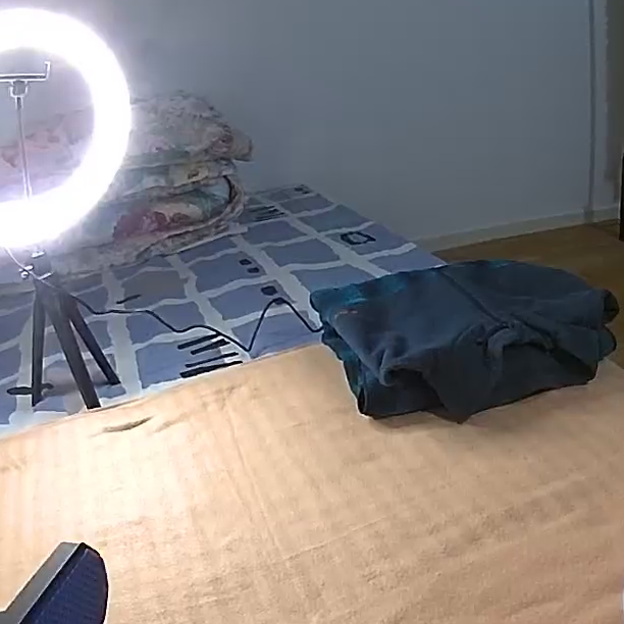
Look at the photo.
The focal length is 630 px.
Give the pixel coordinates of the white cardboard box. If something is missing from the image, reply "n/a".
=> n/a
Do you see a blue patterned sheet anywhere?
=> yes
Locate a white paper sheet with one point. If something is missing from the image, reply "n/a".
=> n/a
